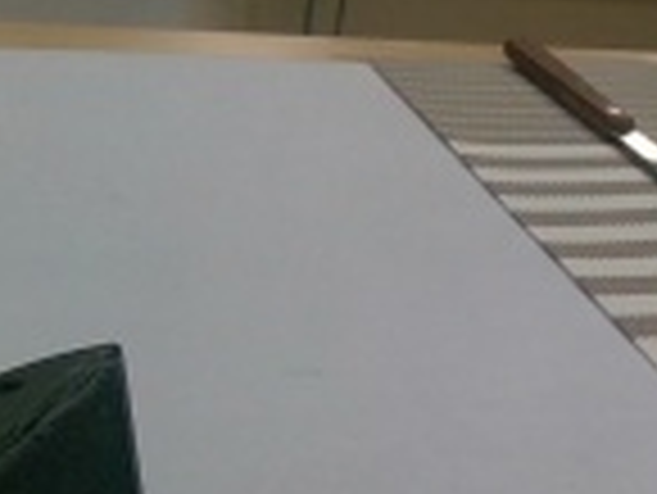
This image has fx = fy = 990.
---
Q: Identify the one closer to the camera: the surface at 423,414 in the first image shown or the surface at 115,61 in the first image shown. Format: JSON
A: {"value": "surface at 423,414 in the first image shown"}
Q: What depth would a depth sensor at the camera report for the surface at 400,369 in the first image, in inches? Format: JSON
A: {"value_in": 9.7}
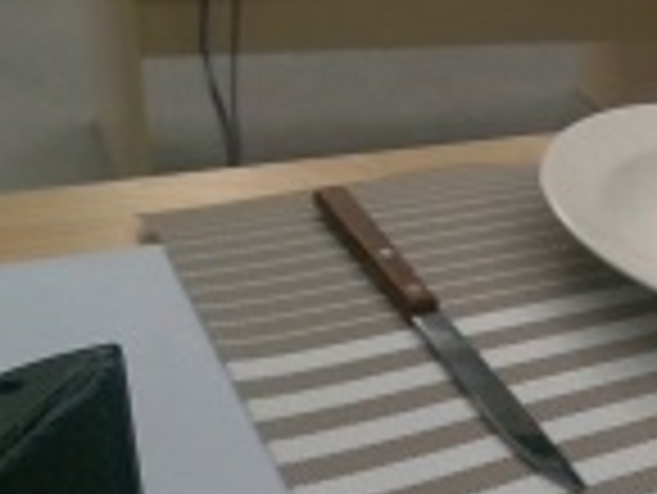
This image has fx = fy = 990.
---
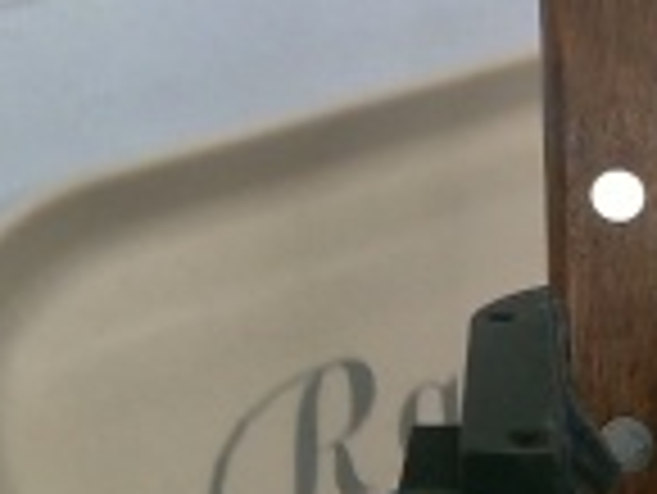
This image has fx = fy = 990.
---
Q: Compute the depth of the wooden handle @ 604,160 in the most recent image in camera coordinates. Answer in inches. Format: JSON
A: {"value_in": 3.9}
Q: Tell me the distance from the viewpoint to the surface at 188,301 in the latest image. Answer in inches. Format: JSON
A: {"value_in": 6.1}
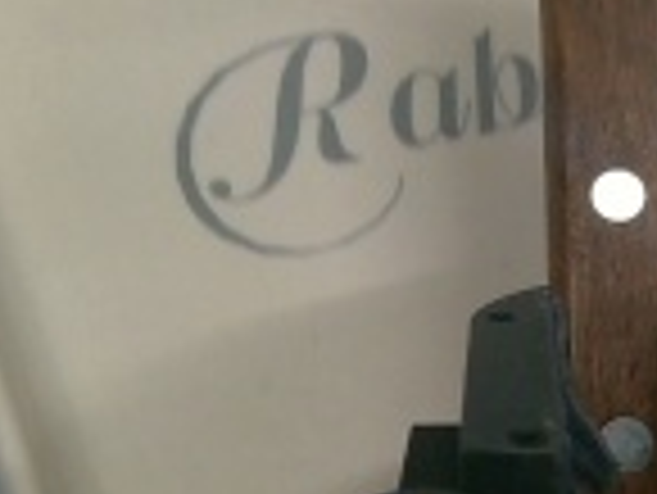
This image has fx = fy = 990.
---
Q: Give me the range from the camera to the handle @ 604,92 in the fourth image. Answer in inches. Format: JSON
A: {"value_in": 3.9}
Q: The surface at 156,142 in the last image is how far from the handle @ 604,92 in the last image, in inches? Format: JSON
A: {"value_in": 2.3}
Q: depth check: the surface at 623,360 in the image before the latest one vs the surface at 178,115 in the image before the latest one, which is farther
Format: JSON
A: {"value": "surface at 178,115 in the image before the latest one"}
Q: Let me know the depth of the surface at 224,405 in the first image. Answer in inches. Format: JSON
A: {"value_in": 9.1}
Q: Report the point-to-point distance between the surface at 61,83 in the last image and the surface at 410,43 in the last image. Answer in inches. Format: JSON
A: {"value_in": 1.9}
